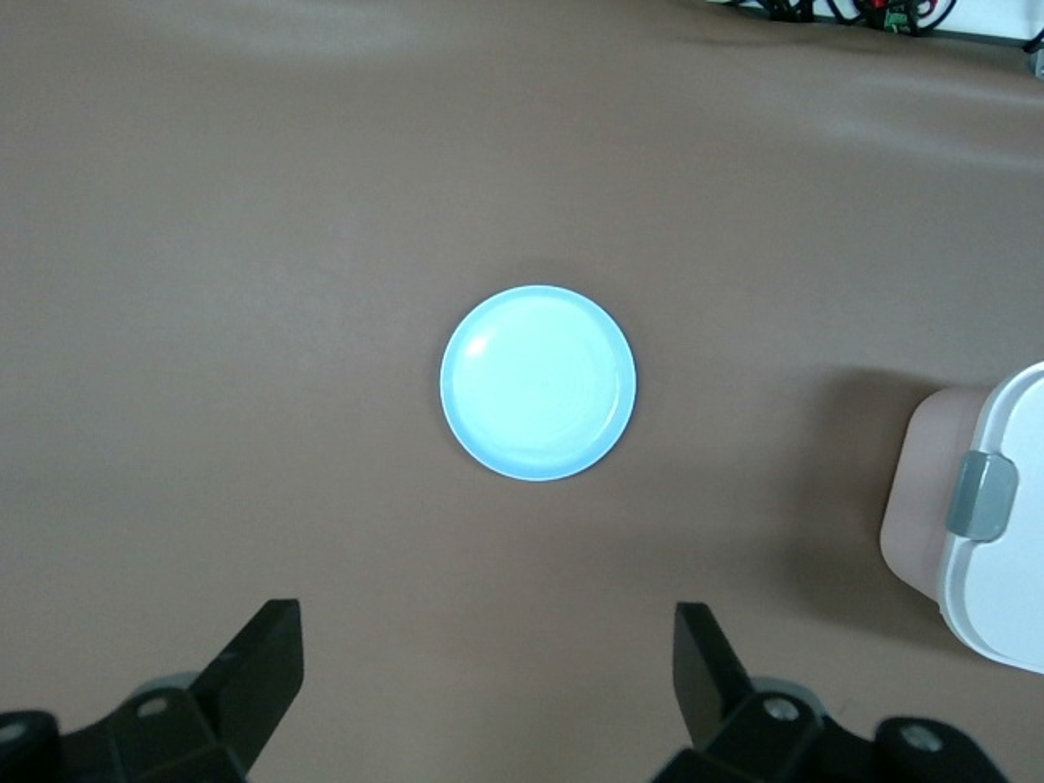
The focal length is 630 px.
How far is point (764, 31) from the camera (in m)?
0.615
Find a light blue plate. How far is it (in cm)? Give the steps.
Location: (537, 382)
Edge pixels: (439, 383), (637, 383)
Span in pixels = 637 - 439 = 198 px
Physical span ≈ 18.9 cm
Depth = focal length * physical span / span in pixels = 630 * 18.9 / 198 = 60.1 cm
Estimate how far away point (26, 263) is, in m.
0.616
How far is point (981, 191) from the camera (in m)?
0.619
